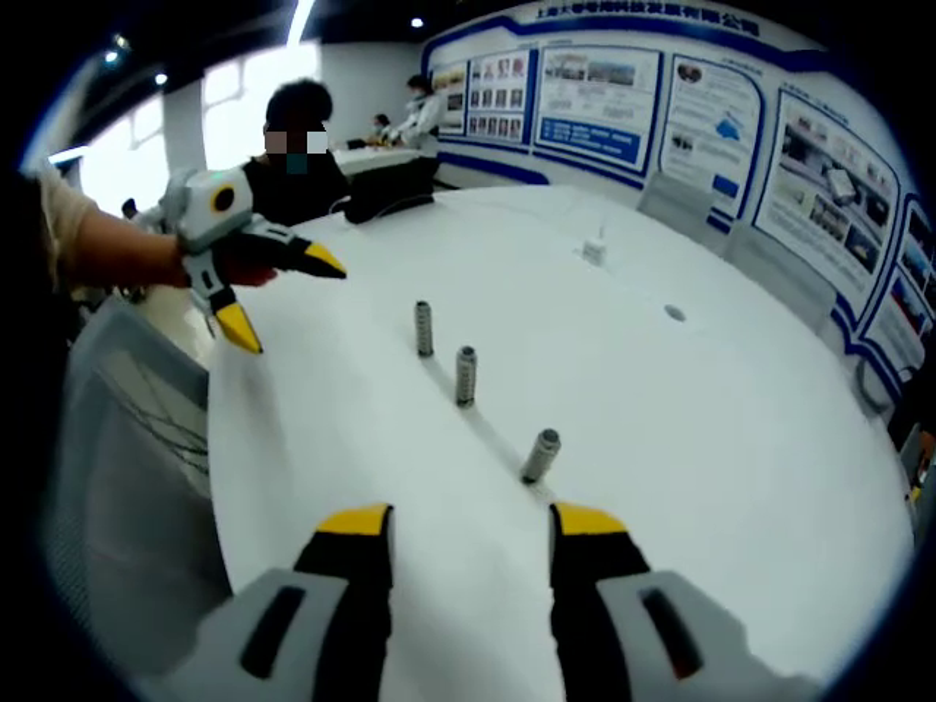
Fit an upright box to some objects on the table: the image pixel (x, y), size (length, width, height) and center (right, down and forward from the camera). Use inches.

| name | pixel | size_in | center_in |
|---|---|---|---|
| metal threaded cylinder | [547, 445] | [0.6, 0.5, 2.2] | [1.8, 2.9, 7.5] |
| metal threaded cylinder | [465, 357] | [0.6, 0.5, 2.2] | [-0.1, 0.9, 9.4] |

